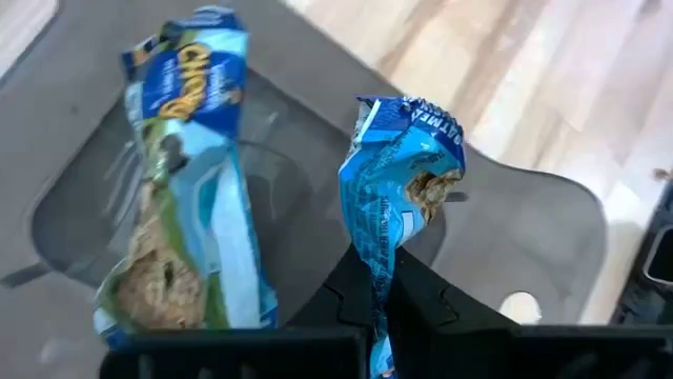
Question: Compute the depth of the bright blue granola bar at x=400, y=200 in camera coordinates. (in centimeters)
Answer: ~8.6 cm

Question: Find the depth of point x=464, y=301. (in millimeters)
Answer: ~67 mm

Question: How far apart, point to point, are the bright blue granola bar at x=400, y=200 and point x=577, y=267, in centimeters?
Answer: ~21.6 cm

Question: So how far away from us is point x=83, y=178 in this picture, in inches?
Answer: ~5.8 in

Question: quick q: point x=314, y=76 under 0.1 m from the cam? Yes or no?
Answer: no

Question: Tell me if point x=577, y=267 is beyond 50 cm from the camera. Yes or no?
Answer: no

